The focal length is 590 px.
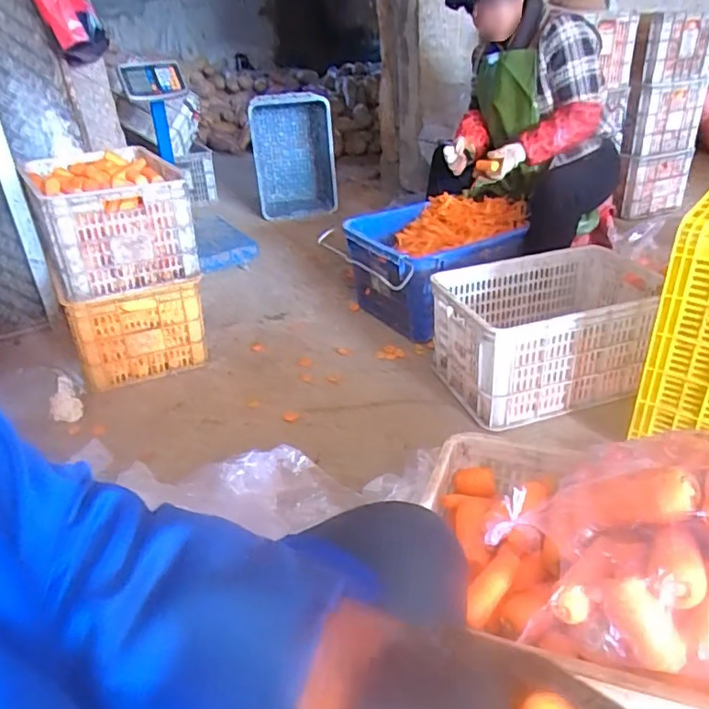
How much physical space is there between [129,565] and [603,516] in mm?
516

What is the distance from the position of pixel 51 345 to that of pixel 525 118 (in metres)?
1.650

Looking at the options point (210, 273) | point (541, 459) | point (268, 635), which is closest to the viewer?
point (268, 635)

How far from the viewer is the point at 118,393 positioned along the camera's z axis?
1617mm

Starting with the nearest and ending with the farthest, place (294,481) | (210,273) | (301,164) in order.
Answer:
(294,481), (210,273), (301,164)

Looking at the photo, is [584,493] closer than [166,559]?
No

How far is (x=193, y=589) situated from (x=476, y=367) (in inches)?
43.06

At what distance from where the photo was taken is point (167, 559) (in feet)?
1.143

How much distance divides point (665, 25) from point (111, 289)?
2.151 metres

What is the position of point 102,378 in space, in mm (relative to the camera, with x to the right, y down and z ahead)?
(-678, 64, 1599)

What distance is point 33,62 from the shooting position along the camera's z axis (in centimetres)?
184.6

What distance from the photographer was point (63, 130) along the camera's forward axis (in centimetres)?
189.2

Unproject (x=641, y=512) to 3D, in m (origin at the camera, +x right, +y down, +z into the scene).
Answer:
(0.314, 0.172, 0.635)

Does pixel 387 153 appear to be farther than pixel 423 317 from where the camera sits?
Yes

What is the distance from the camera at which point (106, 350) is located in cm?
157.2

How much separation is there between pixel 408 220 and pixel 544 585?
1368mm

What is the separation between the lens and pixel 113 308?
60.11 inches

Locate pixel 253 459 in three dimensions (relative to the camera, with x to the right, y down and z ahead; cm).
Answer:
(-17.2, 17.8, 100.8)

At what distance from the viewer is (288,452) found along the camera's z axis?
102.2 cm

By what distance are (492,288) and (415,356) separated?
29.7 centimetres

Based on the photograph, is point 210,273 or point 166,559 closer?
point 166,559

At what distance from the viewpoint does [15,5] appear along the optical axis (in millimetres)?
1820

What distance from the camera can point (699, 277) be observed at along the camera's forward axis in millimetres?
1037
